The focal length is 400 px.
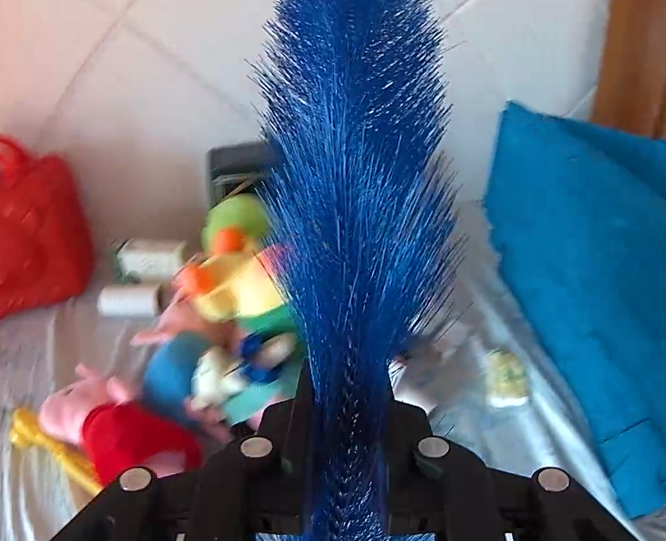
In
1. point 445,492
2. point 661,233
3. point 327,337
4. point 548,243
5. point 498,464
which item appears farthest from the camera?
point 548,243

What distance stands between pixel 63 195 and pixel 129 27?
288 millimetres

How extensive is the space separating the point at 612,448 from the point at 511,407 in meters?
0.152

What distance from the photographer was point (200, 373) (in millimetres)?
366

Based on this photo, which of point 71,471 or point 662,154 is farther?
point 662,154

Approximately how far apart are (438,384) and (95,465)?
41.7 centimetres

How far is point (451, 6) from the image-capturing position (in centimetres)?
61.0

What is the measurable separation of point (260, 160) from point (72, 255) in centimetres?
34.1

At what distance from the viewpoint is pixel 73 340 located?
19.98 inches

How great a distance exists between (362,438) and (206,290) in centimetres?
34.2

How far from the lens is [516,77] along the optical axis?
74.2 cm

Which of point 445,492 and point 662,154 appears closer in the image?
point 445,492

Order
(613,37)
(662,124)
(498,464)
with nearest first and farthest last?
(498,464)
(613,37)
(662,124)

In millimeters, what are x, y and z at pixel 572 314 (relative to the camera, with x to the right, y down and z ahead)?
(278, 51, 395)

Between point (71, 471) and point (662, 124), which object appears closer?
point (71, 471)

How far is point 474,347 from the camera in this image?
53.2 centimetres

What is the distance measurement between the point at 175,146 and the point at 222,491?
2.216ft

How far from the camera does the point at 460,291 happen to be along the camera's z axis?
24.94 inches

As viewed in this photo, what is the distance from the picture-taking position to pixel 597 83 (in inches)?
31.63

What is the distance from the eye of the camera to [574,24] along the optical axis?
683 millimetres

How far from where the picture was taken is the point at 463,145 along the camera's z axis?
81.1 centimetres

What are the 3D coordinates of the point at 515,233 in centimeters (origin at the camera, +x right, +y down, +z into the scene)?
(26.7, -5.5, 53.2)

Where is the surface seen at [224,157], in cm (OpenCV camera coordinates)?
(-17.6, -18.3, 60.3)
